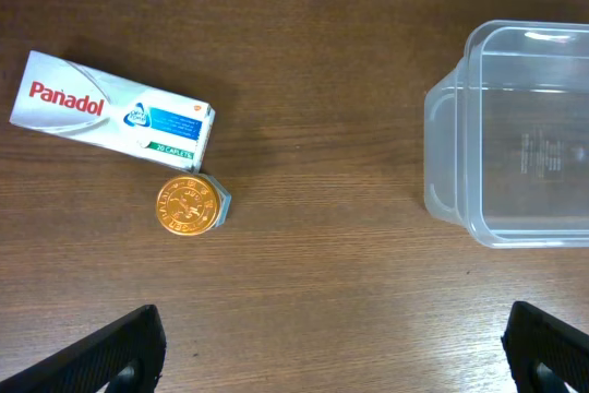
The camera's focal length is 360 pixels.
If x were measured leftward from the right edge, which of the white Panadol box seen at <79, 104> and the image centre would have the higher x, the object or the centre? the object
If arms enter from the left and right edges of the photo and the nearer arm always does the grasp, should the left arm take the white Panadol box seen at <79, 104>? yes
